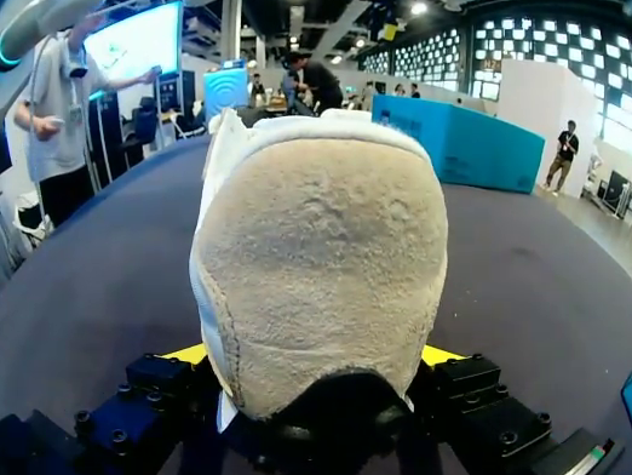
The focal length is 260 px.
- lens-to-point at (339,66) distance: 5.897 meters
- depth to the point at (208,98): 2.705 meters
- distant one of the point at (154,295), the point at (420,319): the point at (154,295)
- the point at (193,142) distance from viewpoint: 0.705 meters
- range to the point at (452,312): 0.158 meters
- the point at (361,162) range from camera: 0.049 meters
